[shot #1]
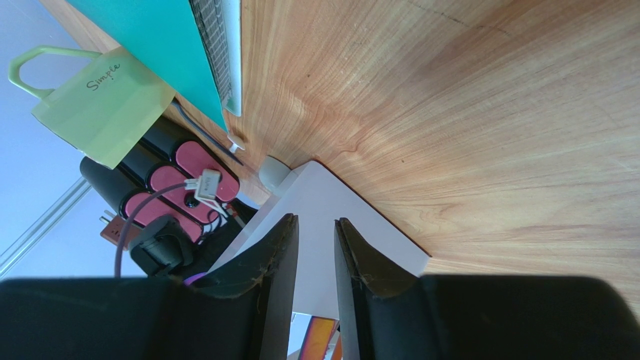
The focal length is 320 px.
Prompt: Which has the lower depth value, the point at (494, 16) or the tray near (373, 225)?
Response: point at (494, 16)

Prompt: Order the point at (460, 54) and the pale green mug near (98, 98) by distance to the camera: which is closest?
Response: point at (460, 54)

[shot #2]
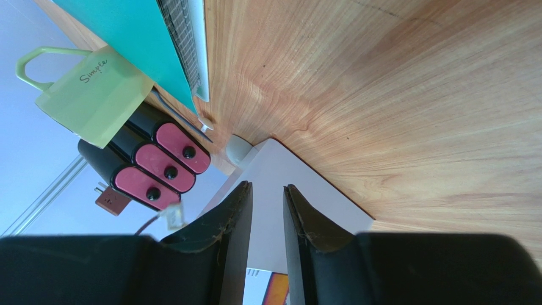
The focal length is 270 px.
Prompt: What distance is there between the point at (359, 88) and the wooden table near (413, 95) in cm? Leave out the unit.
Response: 2.5

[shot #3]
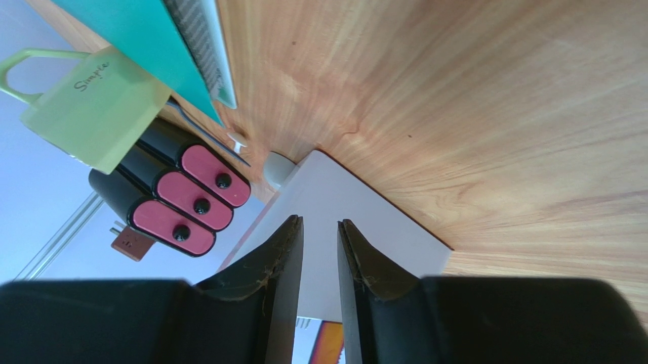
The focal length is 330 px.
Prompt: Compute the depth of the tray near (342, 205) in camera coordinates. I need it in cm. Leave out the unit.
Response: 24.6

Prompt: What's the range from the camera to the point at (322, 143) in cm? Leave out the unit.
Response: 23.8

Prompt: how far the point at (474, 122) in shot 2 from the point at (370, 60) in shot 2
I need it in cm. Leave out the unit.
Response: 4.5

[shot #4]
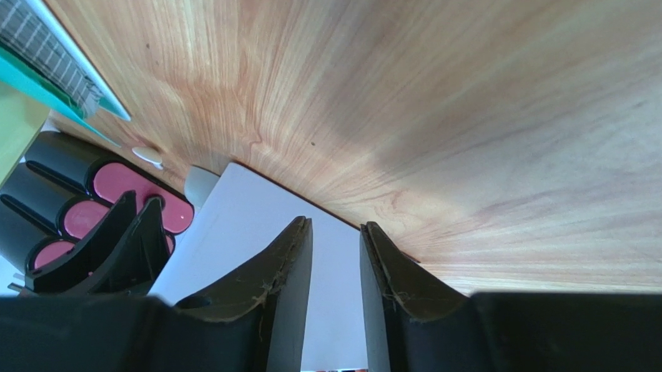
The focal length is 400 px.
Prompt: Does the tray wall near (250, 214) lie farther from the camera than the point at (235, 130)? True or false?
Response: True.

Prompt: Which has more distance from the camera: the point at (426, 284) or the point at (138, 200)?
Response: point at (138, 200)

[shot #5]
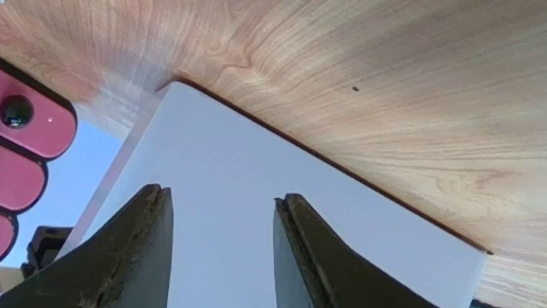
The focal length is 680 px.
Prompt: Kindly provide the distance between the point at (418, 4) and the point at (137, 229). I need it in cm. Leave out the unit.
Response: 5.5

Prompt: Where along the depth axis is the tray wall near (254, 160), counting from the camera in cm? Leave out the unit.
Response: 24.7

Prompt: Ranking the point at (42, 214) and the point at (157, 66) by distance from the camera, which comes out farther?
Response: point at (42, 214)

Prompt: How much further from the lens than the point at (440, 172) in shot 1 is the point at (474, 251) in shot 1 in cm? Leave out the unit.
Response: 5.7

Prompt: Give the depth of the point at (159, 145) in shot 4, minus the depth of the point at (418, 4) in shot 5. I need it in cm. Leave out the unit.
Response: 22.6

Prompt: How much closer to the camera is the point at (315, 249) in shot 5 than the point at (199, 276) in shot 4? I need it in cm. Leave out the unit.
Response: 12.9

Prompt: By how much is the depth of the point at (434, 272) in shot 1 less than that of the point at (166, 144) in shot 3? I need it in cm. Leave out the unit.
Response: 24.0

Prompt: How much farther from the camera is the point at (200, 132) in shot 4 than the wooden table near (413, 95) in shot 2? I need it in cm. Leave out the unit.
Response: 11.4

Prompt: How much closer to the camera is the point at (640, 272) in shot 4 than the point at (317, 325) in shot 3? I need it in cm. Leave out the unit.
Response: 10.4

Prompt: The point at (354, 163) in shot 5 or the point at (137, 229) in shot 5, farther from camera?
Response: point at (354, 163) in shot 5

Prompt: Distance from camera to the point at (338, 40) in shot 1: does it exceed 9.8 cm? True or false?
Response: True.

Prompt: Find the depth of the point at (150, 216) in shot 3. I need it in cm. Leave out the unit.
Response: 54.0

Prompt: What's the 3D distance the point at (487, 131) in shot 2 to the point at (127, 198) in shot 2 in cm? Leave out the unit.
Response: 65.9

